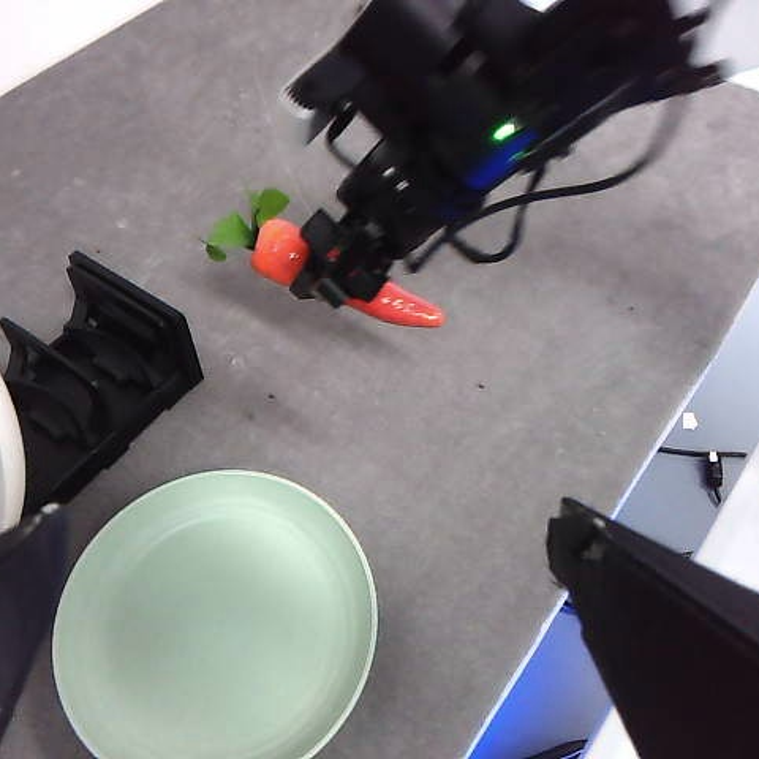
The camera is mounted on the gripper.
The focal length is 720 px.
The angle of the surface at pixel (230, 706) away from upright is 88°.
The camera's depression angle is 55°.
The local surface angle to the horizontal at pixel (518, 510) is 0°.
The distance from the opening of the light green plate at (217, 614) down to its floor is 1.9 centimeters.
